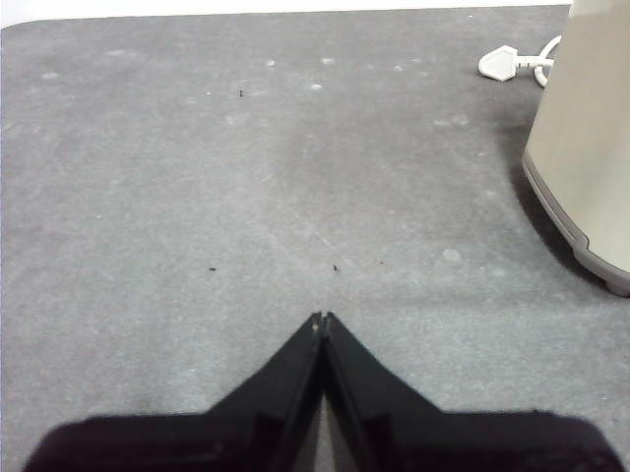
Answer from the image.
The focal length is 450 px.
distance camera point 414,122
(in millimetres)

402

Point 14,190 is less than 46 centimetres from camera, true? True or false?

true

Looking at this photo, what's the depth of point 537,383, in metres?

0.208

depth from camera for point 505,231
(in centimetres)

28.9

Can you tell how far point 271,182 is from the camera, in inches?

13.1

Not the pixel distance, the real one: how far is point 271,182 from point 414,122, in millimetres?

153

